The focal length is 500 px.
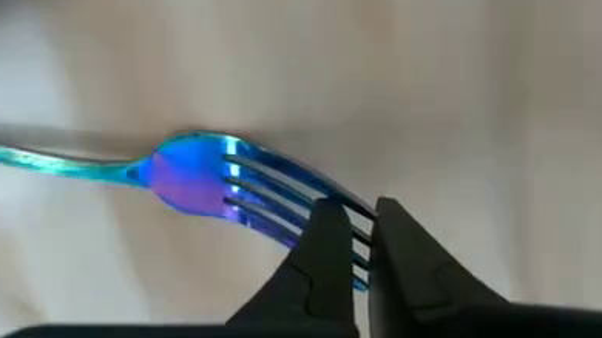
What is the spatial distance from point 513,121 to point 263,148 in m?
0.058

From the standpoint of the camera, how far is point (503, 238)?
0.124m

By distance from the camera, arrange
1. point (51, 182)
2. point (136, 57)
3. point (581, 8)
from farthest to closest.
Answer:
point (51, 182) → point (136, 57) → point (581, 8)

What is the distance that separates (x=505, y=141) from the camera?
0.112 m

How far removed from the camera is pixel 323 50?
0.365 ft

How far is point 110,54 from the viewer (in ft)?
0.402

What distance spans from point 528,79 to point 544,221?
35 millimetres

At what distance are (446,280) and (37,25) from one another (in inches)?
4.46

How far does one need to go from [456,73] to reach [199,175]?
0.069 metres

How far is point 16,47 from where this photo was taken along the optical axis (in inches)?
5.00

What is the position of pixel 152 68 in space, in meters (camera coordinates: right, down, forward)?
(-0.037, -0.025, 0.122)

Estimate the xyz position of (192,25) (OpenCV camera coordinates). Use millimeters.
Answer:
(-25, -34, 115)

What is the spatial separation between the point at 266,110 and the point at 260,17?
0.073ft

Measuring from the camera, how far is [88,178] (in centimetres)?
14.1

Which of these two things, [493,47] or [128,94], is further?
[128,94]

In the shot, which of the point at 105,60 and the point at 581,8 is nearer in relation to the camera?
the point at 581,8

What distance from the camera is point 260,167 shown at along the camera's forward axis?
0.128 metres

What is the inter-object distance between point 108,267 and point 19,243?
3.2cm

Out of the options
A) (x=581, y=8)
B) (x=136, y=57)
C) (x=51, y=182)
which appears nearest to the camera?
(x=581, y=8)

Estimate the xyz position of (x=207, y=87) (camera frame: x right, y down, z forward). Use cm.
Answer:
(-2.3, -2.0, 12.1)

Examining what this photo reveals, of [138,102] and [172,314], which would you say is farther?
[172,314]

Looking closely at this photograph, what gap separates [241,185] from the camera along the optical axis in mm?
132

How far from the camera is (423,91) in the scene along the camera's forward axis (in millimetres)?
111
